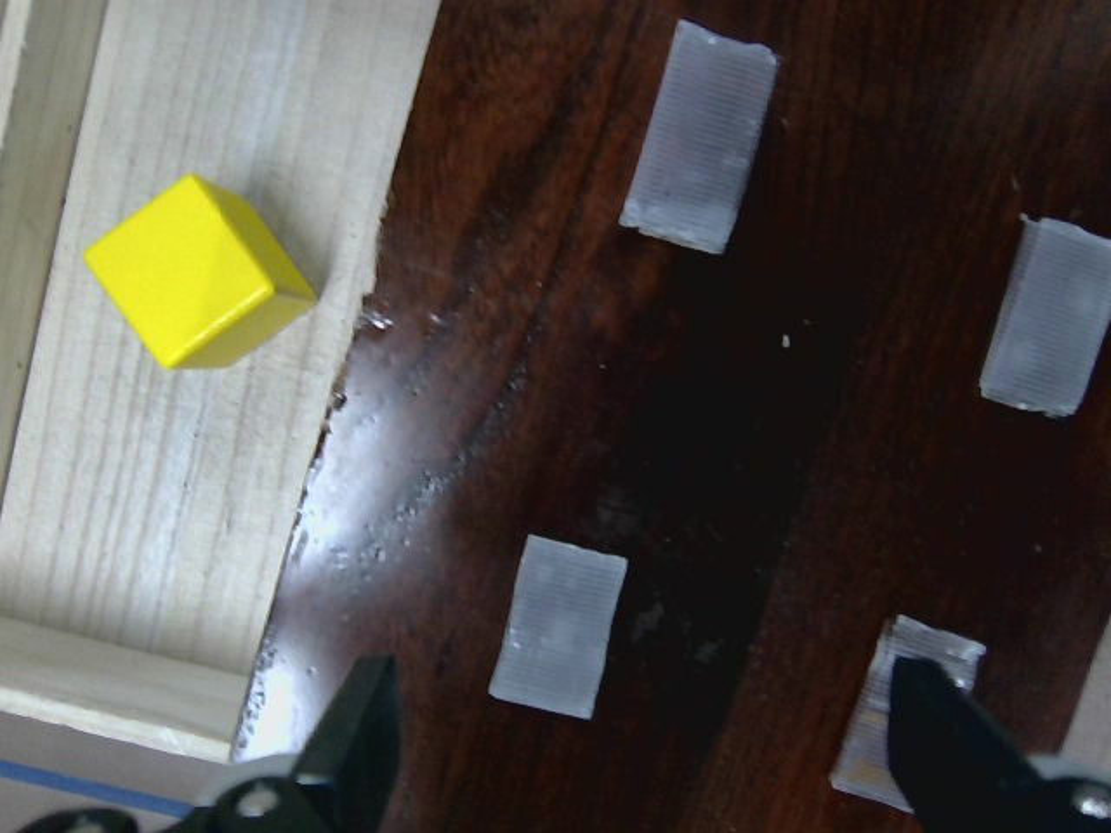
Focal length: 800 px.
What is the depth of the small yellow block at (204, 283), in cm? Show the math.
Actual size ≈ 6.2 cm
Opposite edges: (146, 204), (252, 348)
Size in the image = √((252 − 146)² + (348 − 204)²) = 179 px
Depth = focal length × actual size ÷ size in the image = 800 × 6.2 ÷ 179 = 27.7 cm
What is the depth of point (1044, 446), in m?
0.255
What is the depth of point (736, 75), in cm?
24.2
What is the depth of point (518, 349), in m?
0.243
